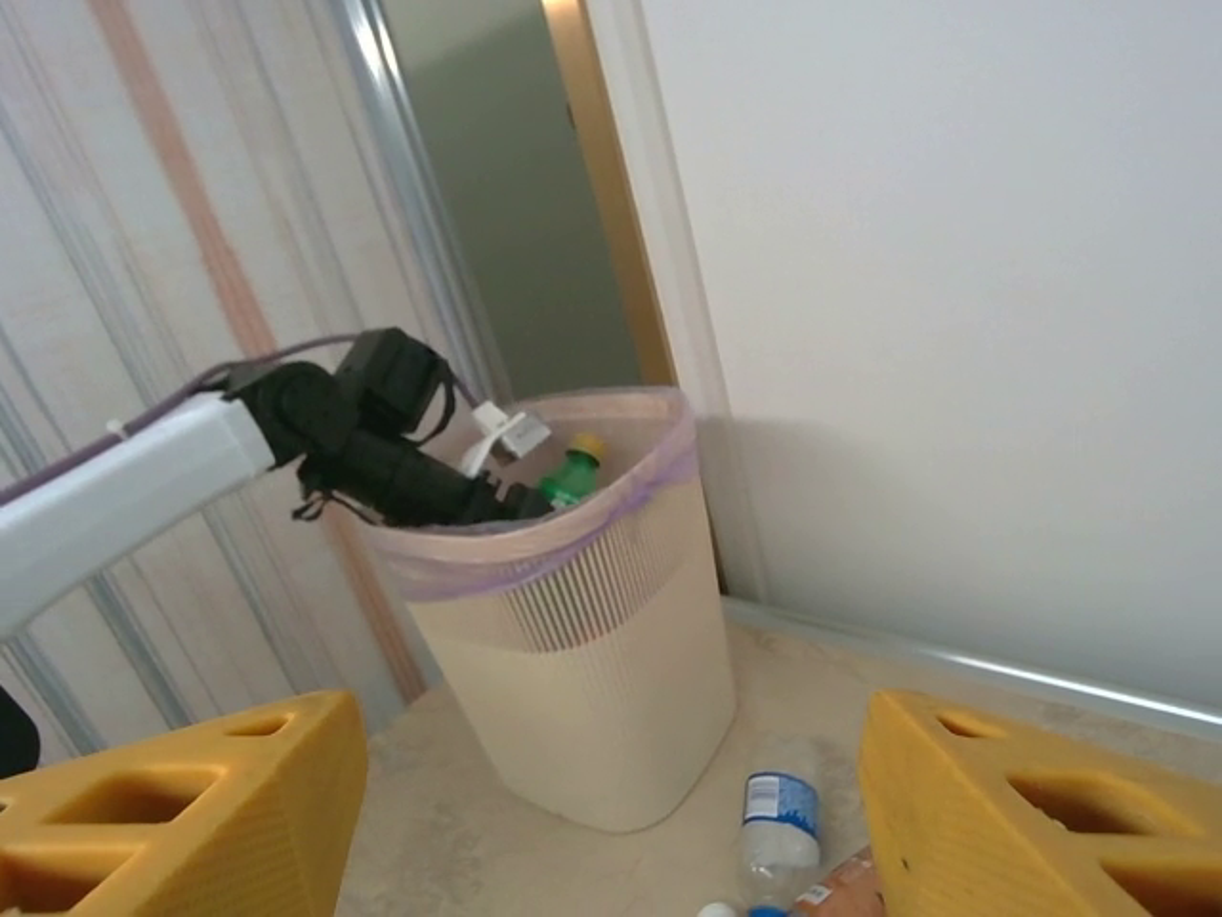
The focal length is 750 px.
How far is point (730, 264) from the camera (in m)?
0.77
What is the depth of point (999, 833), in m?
0.06
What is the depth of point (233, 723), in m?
0.08
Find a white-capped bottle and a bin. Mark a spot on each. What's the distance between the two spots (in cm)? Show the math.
White-capped bottle: pixel (778, 854), depth ≈ 51.3 cm
Bin: pixel (575, 629), depth ≈ 52.5 cm
Offset in the image plane ≈ 20.7 cm
Depth offset = 52.5 - 51.3 = 1.2 cm
Straight-line distance = sqrt(offset in the image plane^2 + depth offset^2) = sqrt(20.7^2 + 1.2^2) = 20.7 cm
